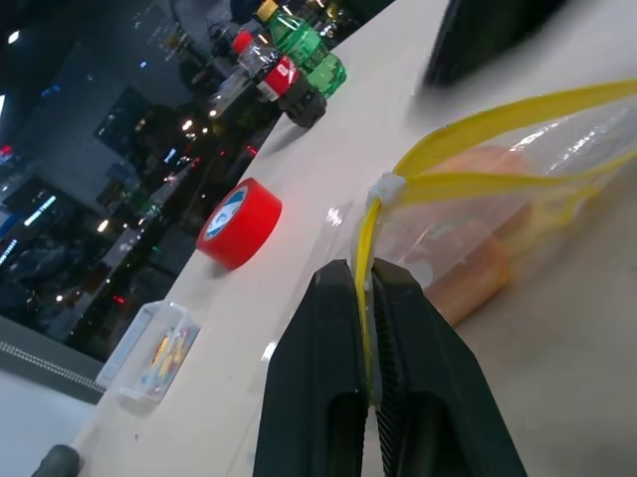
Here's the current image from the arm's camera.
In camera coordinates, the spot at pixel x=503, y=274 has a depth of 0.174 m.
When the spot at pixel x=547, y=214 and the spot at pixel x=345, y=100 are compared by distance to the camera, the closer is the spot at pixel x=547, y=214.
From the spot at pixel x=345, y=100 to the spot at pixel x=565, y=197 it is 0.394 m.
The spot at pixel x=209, y=267 has a depth from the camera of 0.525 m.
Of the spot at pixel x=565, y=197 and the spot at pixel x=352, y=78, the lower depth value goes to the spot at pixel x=565, y=197.
In camera coordinates, the spot at pixel x=147, y=417 has a depth of 0.379 m.
Between the spot at pixel x=503, y=274 and the spot at pixel x=209, y=267, the distance is 0.420 m.
